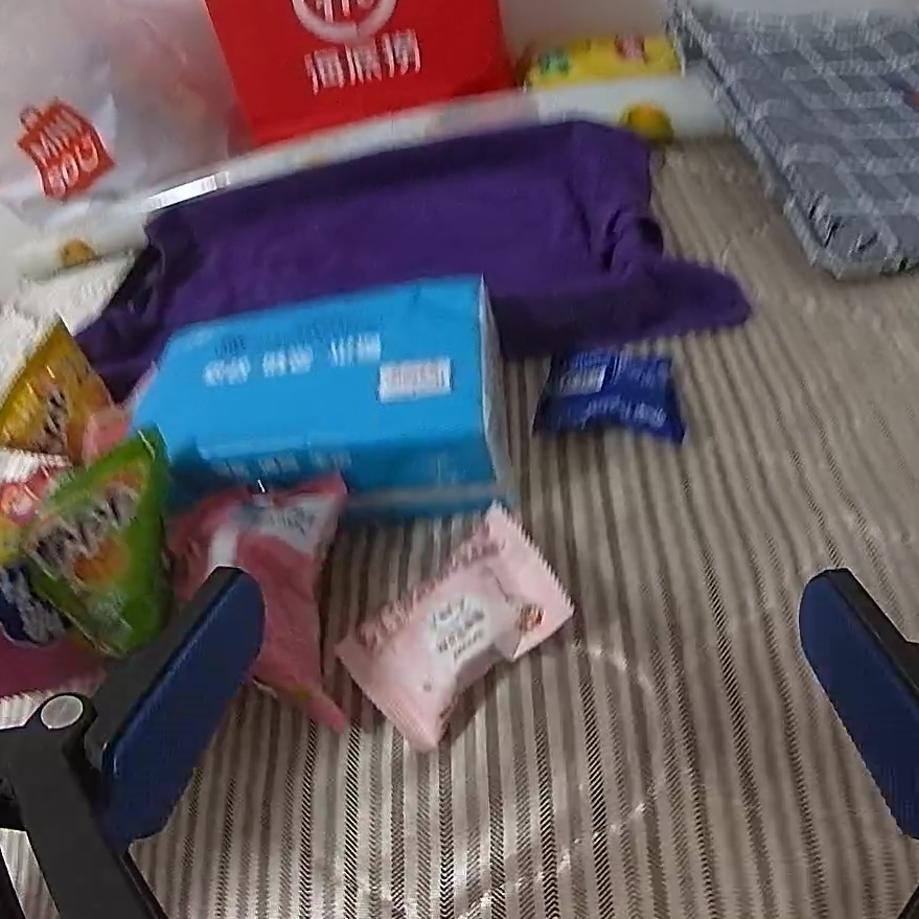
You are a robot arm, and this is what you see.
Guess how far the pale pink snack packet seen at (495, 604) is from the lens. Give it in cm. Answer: 19.9 centimetres.
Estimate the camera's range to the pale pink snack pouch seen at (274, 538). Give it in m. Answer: 0.200 metres.
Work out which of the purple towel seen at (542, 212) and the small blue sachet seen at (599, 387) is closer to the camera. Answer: The small blue sachet.
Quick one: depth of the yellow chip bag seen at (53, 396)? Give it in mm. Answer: 252 millimetres.
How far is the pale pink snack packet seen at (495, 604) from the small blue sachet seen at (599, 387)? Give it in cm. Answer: 10.6 centimetres.
